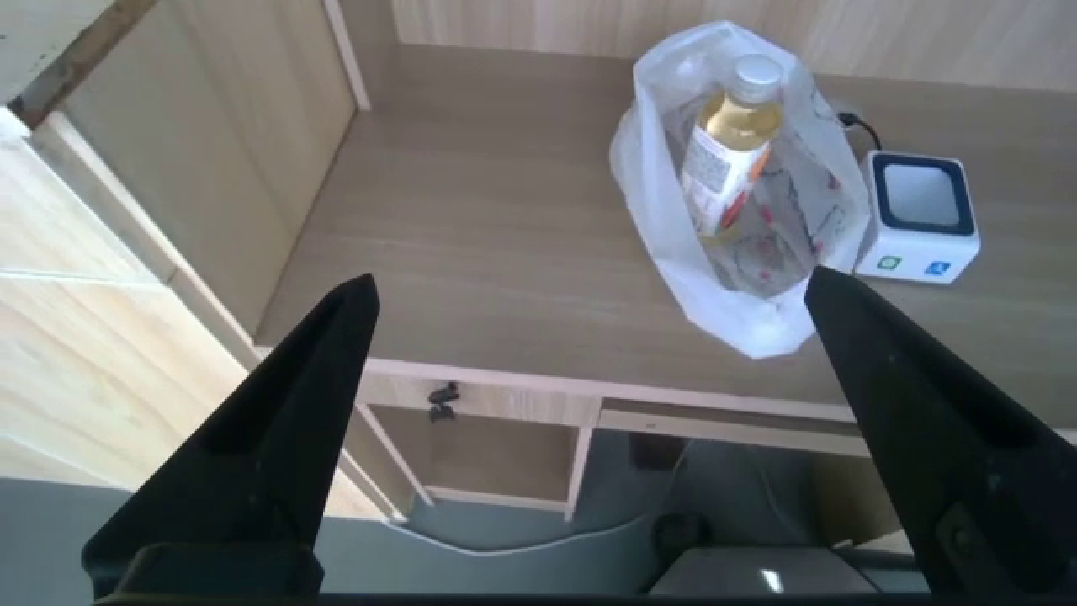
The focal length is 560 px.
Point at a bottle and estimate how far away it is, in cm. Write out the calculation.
Position in the image: (737, 123)
Opposite edges: (693, 126), (764, 161)
Apparent span = √((764 - 693)² + (161 - 126)²) = 79 px
Physical span ≈ 6.5 cm
Depth = focal length × physical span / apparent span = 560 × 6.5 / 79 = 46.1 cm
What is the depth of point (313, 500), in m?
0.098
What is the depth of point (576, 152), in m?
0.610
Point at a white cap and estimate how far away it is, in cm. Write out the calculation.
Position in the image: (758, 69)
Opposite edges: (734, 78), (781, 78)
Apparent span = 781 - 734 = 47 px
Physical span ≈ 3.4 cm
Depth = focal length × physical span / apparent span = 560 × 3.4 / 47 = 40.5 cm
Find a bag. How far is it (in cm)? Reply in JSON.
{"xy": [690, 73], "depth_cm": 52.6}
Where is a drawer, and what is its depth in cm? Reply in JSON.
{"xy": [488, 401], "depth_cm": 55.1}
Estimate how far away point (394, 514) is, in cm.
99.6
